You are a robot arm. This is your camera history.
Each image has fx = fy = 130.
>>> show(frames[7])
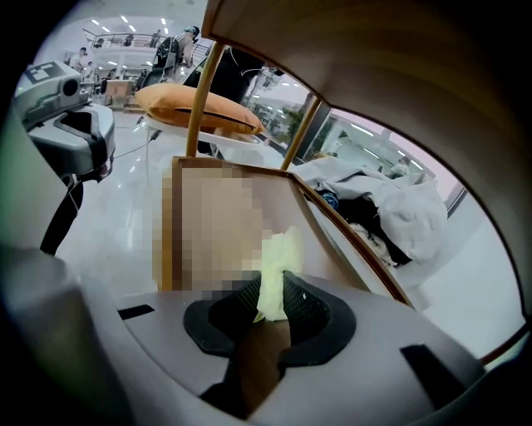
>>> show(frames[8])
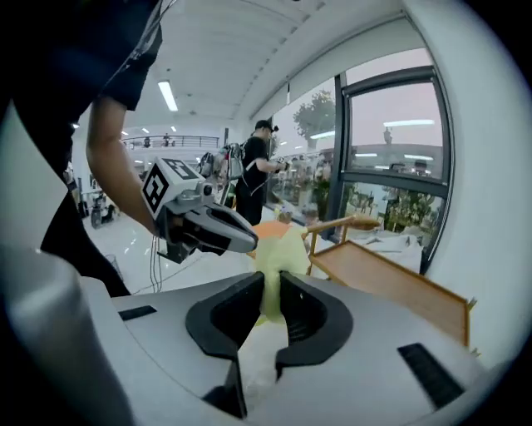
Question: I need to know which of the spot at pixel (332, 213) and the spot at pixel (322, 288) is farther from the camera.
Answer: The spot at pixel (332, 213).

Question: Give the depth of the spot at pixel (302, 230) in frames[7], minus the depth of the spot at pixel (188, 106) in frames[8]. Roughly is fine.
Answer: -1930 millimeters.

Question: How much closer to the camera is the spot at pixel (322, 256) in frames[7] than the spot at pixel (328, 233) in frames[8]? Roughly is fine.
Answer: 991 millimeters.

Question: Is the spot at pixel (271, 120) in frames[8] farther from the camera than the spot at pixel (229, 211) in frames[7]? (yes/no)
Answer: Yes.

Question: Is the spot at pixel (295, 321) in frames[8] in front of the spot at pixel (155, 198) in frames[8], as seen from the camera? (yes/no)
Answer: Yes.

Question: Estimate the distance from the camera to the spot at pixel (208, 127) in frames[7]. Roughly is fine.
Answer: 388 millimeters.

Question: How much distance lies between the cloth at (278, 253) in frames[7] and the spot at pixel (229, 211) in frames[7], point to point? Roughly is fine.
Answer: 89 millimeters.

